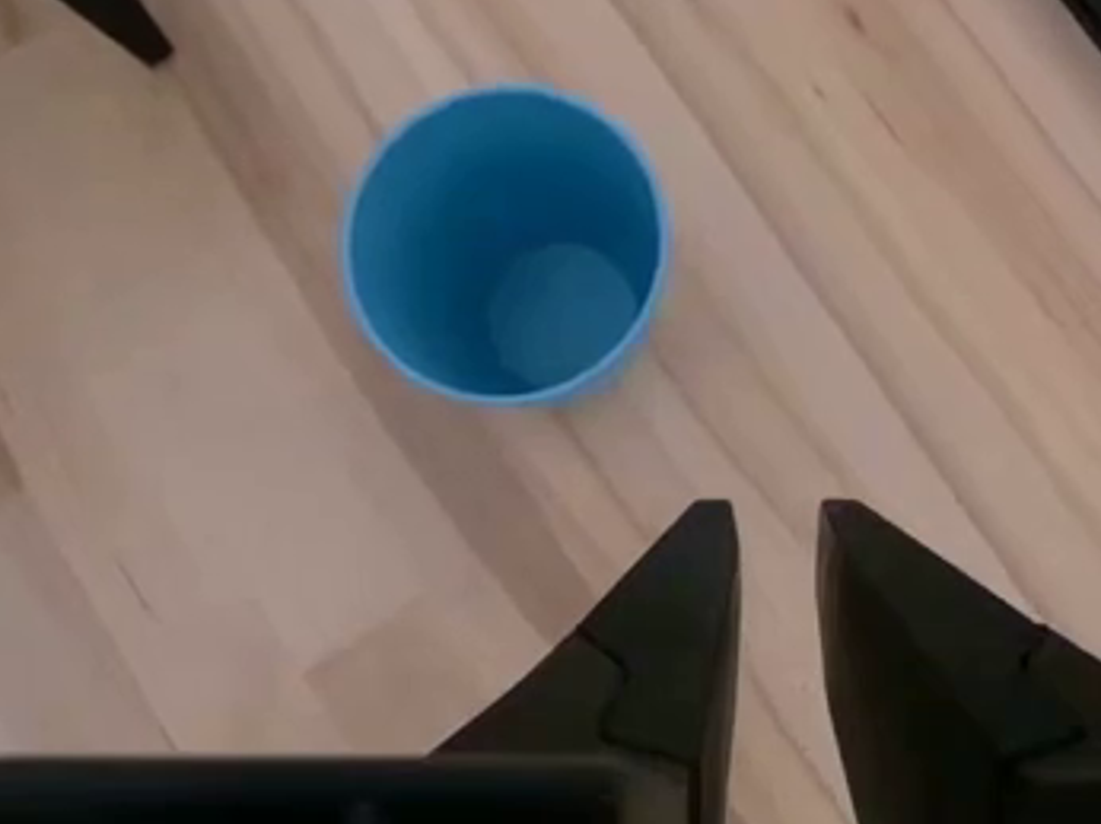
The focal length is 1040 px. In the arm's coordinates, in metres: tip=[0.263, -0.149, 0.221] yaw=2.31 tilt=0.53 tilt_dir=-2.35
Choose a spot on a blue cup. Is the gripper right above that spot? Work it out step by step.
Blue cup: pixel (504, 214)
Spot straight below the gripper: (744, 536)
Offset right in the image ≈ -0.075 m
Offset up in the image ≈ 0.096 m
Image right, in the arm's axes = (cos(yaw), sin(yaw)) = (cos(2.31), sin(2.31)) = (-0.674, 0.739)
Image up, in the arm's axes = (-sin(yaw), cos(yaw)) = (-0.739, -0.674)
Move = offset right * image right + offset up * image up = -0.075 * (-0.674, 0.739) + 0.096 * (-0.739, -0.674) = (-0.020, -0.120) m
New position = tip + move = (0.263, -0.149) + (-0.020, -0.120) = (0.243, -0.269) m
Distance to move = sqrt((-0.020)^2 + (-0.120)^2) = 0.122 m
Lined up (within 0.02 m)? 0.122 >= 0.02, so no
